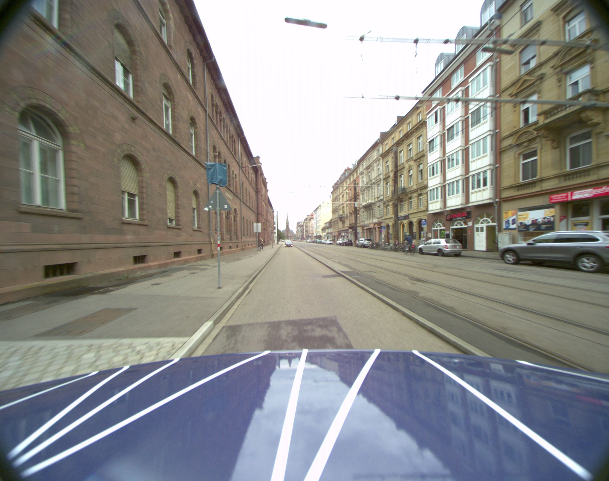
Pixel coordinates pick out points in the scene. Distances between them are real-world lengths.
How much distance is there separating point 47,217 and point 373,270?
11313mm

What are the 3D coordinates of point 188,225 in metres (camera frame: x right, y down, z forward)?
(-7.57, -1.11, 13.85)

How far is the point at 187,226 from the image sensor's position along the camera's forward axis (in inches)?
538

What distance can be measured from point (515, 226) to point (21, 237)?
24.9 metres

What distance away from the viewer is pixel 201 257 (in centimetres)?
1529

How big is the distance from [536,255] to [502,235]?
7251 mm

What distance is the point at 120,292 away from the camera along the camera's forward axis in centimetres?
632

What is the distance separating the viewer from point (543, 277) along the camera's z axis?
8403 mm

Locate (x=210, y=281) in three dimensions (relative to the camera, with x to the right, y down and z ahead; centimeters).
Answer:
(-365, 150, 821)

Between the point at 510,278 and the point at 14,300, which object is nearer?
the point at 14,300

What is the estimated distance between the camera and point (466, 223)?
2127 centimetres

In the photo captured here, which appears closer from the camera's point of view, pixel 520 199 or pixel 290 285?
pixel 290 285

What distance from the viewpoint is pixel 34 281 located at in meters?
5.26

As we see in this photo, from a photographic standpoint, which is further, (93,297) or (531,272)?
(531,272)

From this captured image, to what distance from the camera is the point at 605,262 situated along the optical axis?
8203 mm

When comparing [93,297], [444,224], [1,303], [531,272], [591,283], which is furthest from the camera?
[444,224]

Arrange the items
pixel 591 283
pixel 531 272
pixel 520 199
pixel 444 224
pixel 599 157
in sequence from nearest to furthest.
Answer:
pixel 591 283 → pixel 531 272 → pixel 599 157 → pixel 520 199 → pixel 444 224

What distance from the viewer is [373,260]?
15.0m

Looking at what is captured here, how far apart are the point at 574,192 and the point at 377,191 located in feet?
92.0

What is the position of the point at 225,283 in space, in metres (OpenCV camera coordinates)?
(-3.01, 1.53, 8.02)

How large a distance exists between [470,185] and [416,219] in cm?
874

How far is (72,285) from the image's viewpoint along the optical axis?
20.0 ft

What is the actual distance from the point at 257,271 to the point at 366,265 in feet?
20.7
